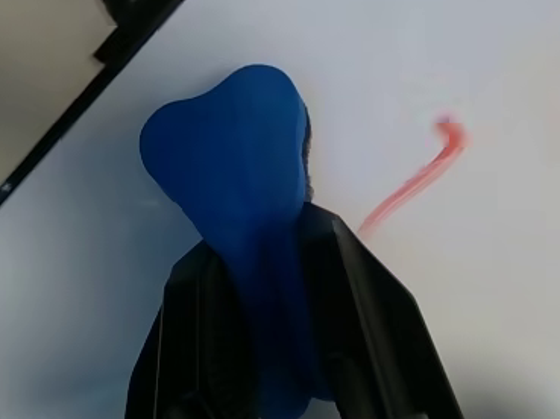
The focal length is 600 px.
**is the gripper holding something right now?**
yes, there's an object held between its two fingers.

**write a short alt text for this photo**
a black gripper holds a blue, bone-shaped object over a white surface with a curved mark on it.

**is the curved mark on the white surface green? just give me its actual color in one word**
red

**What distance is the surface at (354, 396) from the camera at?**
3.3 inches

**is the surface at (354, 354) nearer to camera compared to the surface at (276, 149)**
yes

